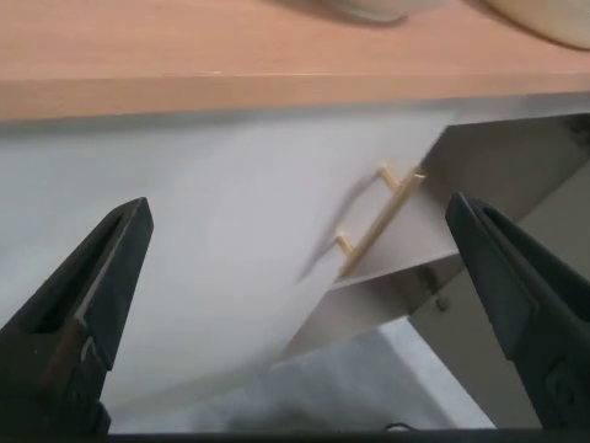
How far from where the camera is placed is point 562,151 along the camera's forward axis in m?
0.59

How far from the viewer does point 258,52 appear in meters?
0.14

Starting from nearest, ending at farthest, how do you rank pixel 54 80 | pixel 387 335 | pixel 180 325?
pixel 54 80 < pixel 180 325 < pixel 387 335

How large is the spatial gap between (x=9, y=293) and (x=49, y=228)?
6.6 cm

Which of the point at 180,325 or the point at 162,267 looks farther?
the point at 180,325

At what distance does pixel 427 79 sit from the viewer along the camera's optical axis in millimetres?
184

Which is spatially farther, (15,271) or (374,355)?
(374,355)

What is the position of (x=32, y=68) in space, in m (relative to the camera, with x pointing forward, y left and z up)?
(0.099, 0.068, 0.040)

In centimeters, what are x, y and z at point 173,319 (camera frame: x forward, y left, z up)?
(36.6, 11.3, -9.1)

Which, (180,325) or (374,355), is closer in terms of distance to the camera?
(180,325)

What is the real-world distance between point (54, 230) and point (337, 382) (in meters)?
0.81

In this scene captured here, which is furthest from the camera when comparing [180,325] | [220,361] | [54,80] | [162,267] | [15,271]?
[220,361]

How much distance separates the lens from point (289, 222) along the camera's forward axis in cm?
31.2

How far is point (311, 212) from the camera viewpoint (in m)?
0.32

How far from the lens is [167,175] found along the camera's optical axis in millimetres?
203

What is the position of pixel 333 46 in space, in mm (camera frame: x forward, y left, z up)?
(164, -15, 71)

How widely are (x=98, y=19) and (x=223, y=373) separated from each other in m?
0.56

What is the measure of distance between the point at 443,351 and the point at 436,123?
2.249ft

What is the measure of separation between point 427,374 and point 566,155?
0.61 metres

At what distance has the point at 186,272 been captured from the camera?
30.2 centimetres

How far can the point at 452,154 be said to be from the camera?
74.9 cm

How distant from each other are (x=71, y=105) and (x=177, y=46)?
0.04m

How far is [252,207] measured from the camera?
0.878ft
